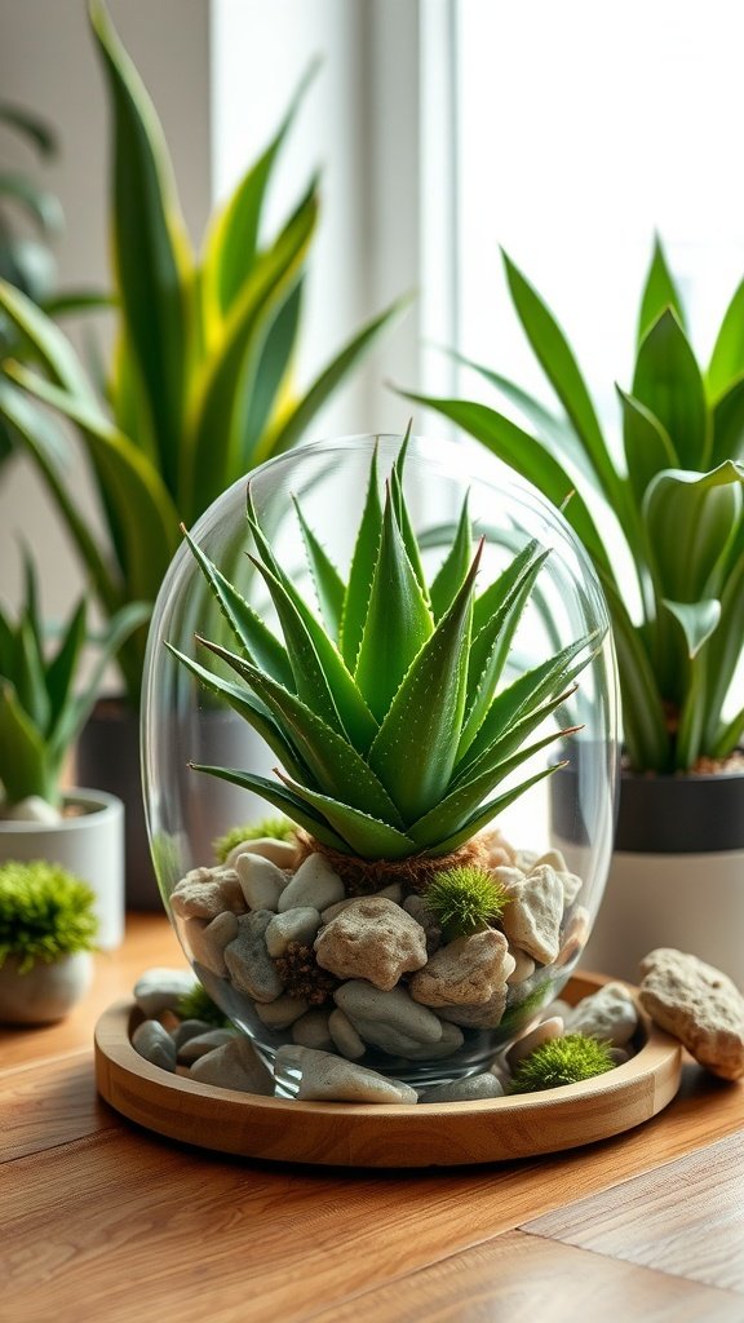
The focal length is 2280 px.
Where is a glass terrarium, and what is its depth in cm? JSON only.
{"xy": [381, 759], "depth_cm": 88.4}
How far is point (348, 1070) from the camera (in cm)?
88.2
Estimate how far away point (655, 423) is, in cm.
107.5
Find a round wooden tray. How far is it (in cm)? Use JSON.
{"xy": [385, 1120], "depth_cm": 86.3}
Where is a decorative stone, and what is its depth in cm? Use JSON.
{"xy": [339, 1079], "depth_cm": 87.8}
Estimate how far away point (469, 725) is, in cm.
90.3
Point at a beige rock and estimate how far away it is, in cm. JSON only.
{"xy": [372, 942], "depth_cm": 86.1}
